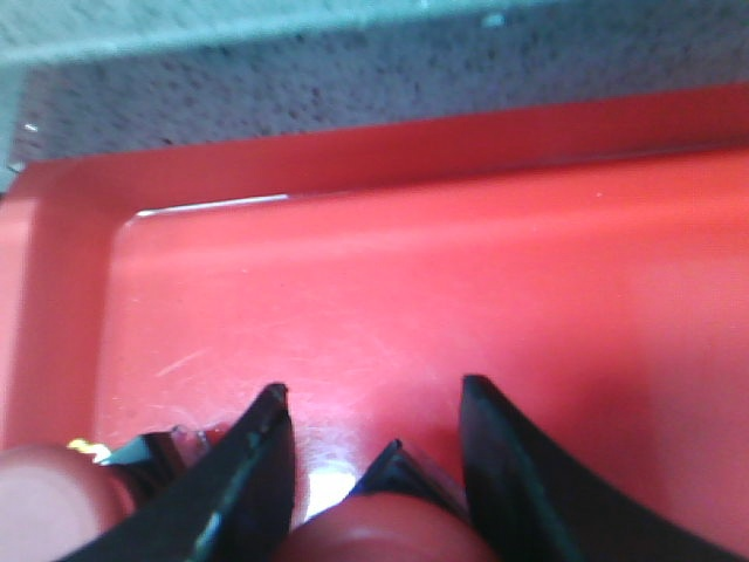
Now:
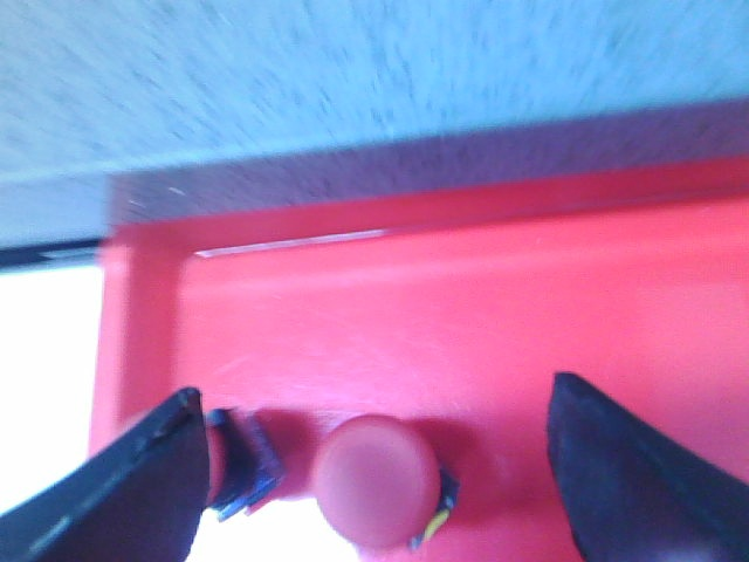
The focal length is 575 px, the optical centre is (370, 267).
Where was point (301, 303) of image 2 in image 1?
[276, 280]
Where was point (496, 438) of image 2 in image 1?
hidden
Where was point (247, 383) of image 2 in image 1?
[202, 388]
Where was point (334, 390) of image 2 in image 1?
[321, 398]
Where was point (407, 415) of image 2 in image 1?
[423, 432]
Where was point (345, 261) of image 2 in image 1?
[336, 224]
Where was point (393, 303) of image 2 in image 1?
[402, 281]
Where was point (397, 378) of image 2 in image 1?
[408, 382]
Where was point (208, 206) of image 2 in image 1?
[140, 135]
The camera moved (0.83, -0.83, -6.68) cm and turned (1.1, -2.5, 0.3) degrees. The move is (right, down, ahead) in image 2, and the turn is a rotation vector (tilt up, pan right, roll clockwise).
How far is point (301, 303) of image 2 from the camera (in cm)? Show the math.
Match in image 1: (276, 280)
Lens distortion: small
Corrected for the turn = (276, 280) rotated by (-1.1, 2.5, -0.3) degrees = (302, 291)
Parallax in y = 291 − 303 = -12 px
Pixels from centre = 291 − 267 = 24 px
Depth = (focal length × move down − pixels from centre × move ahead) ÷ parallax = (575 × (-0.83) − 24 × (-6.68)) ÷ (-12) = (-477.25 − (-160.32)) ÷ (-12) = -316.93 ÷ (-12) = 26.4 cm
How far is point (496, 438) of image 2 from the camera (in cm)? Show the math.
Match in image 1: hidden, so can't triangulate
Depth ≈ 23.4 cm
